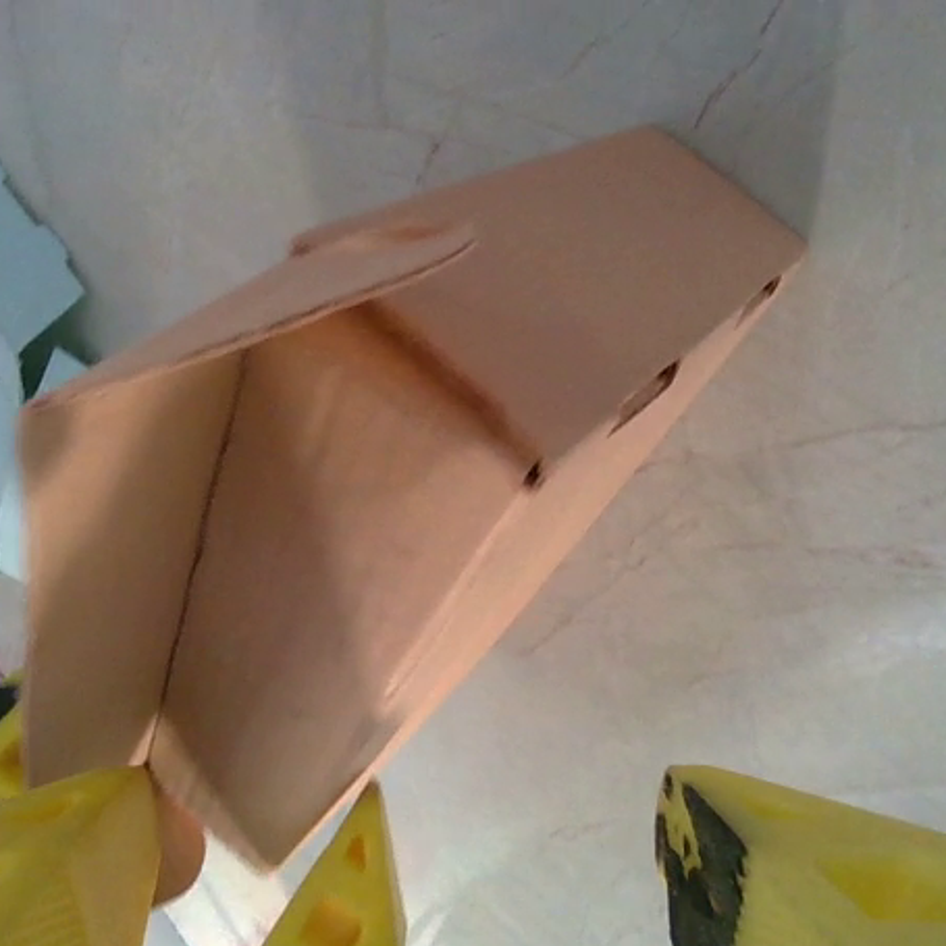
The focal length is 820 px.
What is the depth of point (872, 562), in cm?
17.0
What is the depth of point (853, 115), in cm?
14.0
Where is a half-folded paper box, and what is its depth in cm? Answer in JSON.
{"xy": [423, 520], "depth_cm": 9.7}
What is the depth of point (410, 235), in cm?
9.5
